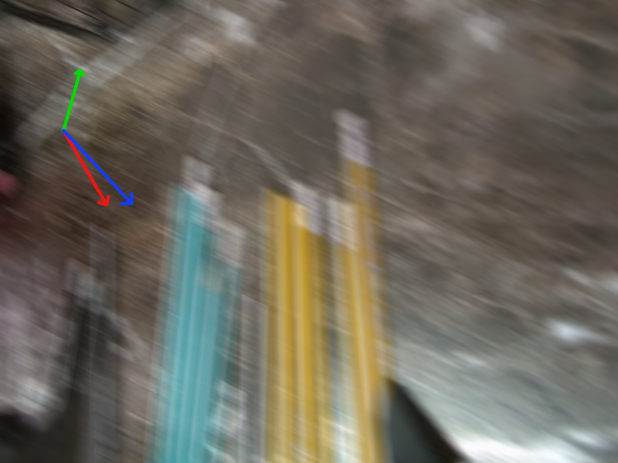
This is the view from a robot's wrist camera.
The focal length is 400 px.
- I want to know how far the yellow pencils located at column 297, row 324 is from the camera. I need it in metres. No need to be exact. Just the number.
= 0.19
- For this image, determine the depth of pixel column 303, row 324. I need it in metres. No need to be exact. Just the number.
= 0.19
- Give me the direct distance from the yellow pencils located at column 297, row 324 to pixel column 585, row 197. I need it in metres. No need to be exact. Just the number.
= 0.11
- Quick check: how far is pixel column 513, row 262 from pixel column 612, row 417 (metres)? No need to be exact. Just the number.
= 0.05
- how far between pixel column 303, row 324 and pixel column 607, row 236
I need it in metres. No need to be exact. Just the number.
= 0.11
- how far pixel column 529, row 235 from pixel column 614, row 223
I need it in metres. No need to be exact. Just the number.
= 0.02
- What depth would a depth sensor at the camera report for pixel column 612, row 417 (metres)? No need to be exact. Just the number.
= 0.16
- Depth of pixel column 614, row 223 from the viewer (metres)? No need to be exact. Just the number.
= 0.16
